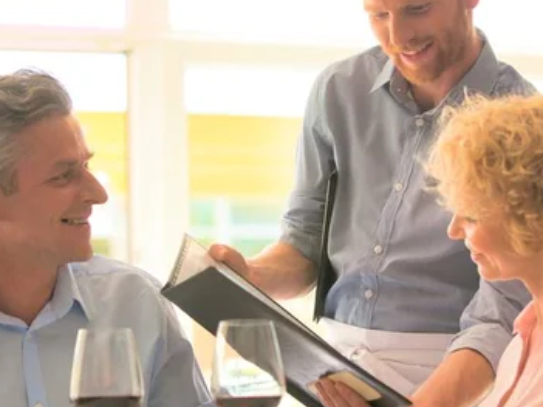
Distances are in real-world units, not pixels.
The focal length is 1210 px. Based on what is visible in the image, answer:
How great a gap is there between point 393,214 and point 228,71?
1724 millimetres

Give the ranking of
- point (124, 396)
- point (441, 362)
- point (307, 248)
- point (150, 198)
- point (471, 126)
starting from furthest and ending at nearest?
point (150, 198) > point (307, 248) > point (441, 362) > point (471, 126) > point (124, 396)

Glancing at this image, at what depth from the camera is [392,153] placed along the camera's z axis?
8.43 feet

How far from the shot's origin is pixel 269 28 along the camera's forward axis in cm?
421

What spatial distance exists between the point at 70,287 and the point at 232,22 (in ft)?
6.97

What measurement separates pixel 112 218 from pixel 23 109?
1839 mm

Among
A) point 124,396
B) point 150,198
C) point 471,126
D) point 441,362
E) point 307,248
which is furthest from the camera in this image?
point 150,198

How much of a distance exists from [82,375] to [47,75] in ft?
2.87

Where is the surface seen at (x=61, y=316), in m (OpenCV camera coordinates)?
(-0.38, 0.21, 2.19)

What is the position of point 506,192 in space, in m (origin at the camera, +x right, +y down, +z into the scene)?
(0.35, -0.02, 1.82)

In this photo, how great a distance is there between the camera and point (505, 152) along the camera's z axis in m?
1.82

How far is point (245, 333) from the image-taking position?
156 centimetres

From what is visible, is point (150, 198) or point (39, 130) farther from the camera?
point (150, 198)

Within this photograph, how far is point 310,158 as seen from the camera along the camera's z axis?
2.73 metres

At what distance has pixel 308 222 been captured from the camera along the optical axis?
8.88 ft

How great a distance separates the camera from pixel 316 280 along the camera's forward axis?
2742 mm

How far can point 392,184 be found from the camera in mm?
2540

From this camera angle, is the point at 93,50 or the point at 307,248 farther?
the point at 93,50

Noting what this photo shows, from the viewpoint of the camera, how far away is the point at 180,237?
12.9 ft

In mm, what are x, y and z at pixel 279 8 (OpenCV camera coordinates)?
(27, -683, 4228)

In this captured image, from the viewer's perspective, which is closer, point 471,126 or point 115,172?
point 471,126

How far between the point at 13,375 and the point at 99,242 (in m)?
1.88

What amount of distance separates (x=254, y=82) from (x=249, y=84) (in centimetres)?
2
